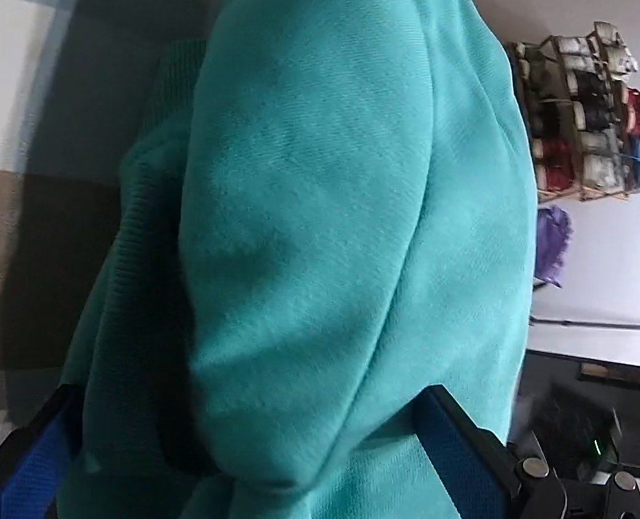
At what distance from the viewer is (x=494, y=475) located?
68 mm

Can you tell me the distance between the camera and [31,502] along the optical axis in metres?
0.052

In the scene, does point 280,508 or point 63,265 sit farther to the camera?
point 63,265

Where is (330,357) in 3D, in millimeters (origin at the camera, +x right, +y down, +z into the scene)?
(3, 21, 80)

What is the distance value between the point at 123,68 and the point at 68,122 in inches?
1.29

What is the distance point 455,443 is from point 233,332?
0.063 meters

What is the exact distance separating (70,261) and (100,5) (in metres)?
0.101

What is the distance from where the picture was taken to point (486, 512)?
0.218 ft

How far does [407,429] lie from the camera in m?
0.102

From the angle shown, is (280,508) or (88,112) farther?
(88,112)

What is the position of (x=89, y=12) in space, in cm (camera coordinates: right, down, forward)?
(-8.0, -9.6, 9.9)

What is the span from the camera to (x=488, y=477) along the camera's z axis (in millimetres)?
69

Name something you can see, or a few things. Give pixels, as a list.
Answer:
- teal garment (314, 231)

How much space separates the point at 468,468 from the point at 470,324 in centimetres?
4.6

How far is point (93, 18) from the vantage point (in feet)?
0.332

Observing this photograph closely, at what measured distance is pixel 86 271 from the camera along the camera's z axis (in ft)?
0.357

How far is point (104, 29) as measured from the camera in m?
0.106
